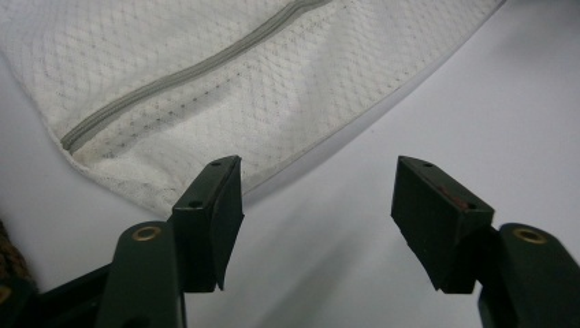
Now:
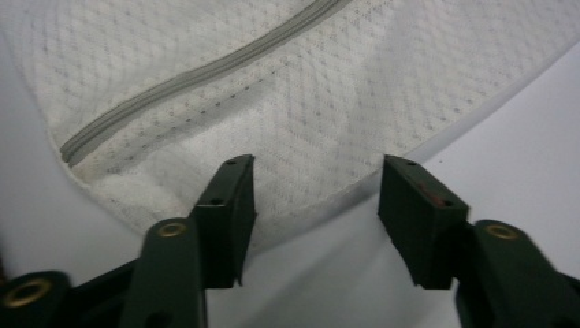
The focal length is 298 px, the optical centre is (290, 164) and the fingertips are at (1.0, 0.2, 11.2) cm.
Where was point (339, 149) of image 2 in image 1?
[293, 125]
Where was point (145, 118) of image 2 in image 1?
[135, 111]
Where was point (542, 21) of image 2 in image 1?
[437, 26]
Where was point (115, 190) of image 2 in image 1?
[110, 170]
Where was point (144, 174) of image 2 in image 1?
[134, 157]
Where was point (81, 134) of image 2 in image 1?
[79, 127]
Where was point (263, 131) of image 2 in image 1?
[233, 119]
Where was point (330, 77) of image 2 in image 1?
[284, 75]
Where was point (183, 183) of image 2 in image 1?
[169, 162]
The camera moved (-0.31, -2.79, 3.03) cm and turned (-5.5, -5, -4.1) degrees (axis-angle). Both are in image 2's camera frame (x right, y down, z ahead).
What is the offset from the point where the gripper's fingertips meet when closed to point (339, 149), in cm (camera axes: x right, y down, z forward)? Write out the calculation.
In image 1: (293, 125)
Lens distortion: small
Corrected for the turn = (293, 125) rotated by (5.5, 5, 4.1) degrees = (323, 96)
Shift in y = 96 − 149 = -53 px
Pixels from centre = 96 − 164 = -68 px
Depth = (focal length × move down − pixels from centre × move ahead) / shift = (298 × (-2.79) − (-68) × 3.03) / (-53) = (-831.42 − (-206.04)) / (-53) = -625.38 / (-53) = 11.8 cm
Right of the camera = (x − centre x) × depth / focal length = (339 − 290) × 11.8 / 298 = 1.9 cm
Down from the camera = (y − centre y) × depth / focal length = (149 − 164) × 11.8 / 298 = -0.6 cm
Offset = (right, down, depth) − fingertips = (1.9, -0.6, 11.8) − (1.0, 0.2, 11.2) = (0.9, -0.8, 0.6) cm
Between the fingers? maybe
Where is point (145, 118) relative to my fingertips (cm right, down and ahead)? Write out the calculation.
In image 1: (135, 111)
Lens distortion: small
Corrected for the turn = (135, 111) rotated by (5.5, 5, 4.1) degrees = (169, 74)
Shift in y = 74 − 118 = -44 px
Pixels from centre = 74 − 164 = -90 px
Depth = (focal length × move down − pixels from centre × move ahead) / shift = (298 × (-2.79) − (-90) × 3.03) / (-44) = (-831.42 − (-272.7)) / (-44) = -558.72 / (-44) = 12.7 cm
Right of the camera = (x − centre x) × depth / focal length = (145 − 290) × 12.7 / 298 = -6.2 cm
Down from the camera = (y − centre y) × depth / focal length = (118 − 164) × 12.7 / 298 = -2.0 cm
Offset = (right, down, depth) − fingertips = (-6.2, -2.0, 12.7) − (1.0, 0.2, 11.2) = (-7.2, -2.2, 1.5) cm
Between the fingers? no
